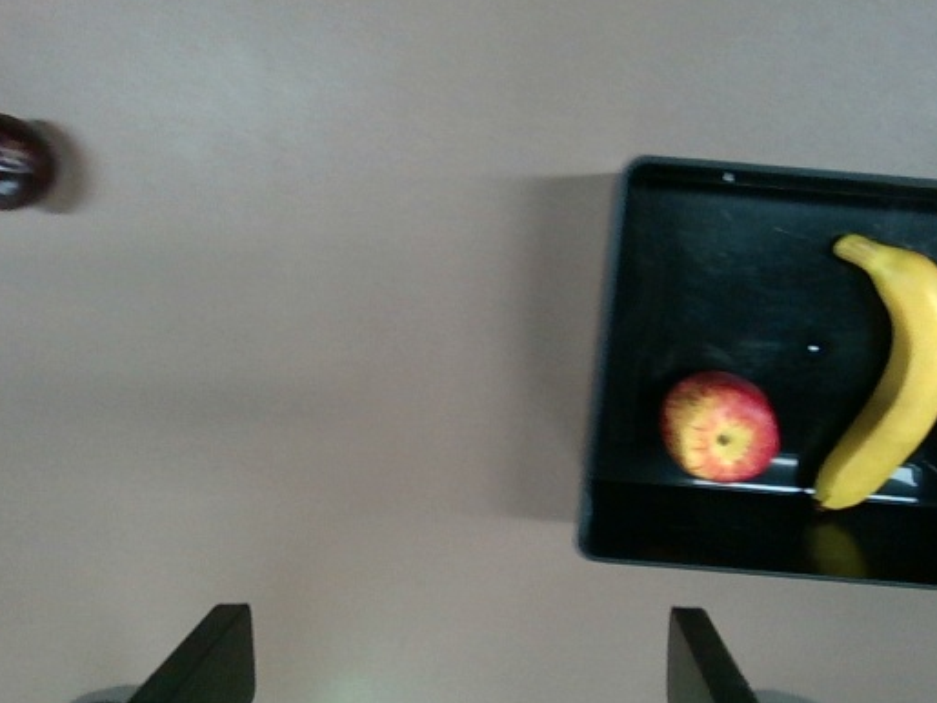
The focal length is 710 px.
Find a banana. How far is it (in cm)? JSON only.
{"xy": [896, 419], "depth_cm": 46.2}
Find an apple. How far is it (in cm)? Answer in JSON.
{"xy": [719, 425], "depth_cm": 44.1}
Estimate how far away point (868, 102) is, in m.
0.444
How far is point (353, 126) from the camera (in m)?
0.463
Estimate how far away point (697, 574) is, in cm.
54.8
